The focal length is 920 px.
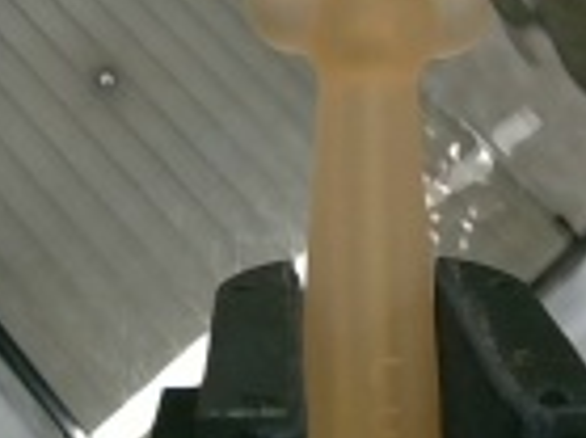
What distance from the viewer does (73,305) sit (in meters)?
0.232

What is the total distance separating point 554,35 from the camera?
0.228 m

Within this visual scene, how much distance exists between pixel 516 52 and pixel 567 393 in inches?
7.19

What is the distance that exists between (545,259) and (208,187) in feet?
0.315

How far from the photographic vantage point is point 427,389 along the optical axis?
86 millimetres

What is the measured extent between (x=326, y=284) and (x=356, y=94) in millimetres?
18

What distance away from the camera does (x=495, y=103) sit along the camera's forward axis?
0.259 metres

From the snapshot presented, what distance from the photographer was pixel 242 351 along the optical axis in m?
0.081

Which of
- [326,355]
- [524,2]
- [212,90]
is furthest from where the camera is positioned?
[212,90]

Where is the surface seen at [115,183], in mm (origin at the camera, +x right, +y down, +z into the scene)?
(-48, -9, 250)

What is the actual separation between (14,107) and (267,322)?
0.193m

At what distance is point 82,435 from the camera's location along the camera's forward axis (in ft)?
0.711

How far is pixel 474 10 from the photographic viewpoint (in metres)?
0.094

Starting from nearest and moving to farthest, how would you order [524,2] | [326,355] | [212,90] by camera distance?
[326,355], [524,2], [212,90]

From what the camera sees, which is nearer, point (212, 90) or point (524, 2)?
point (524, 2)

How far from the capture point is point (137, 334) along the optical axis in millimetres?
231

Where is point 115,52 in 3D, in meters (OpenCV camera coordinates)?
(-0.052, -0.048, 0.271)

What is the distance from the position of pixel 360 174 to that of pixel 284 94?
0.621ft

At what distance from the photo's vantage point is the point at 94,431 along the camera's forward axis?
218 millimetres

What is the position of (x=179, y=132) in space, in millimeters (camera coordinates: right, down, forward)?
(-32, -24, 261)

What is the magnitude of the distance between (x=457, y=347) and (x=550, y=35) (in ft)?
0.538
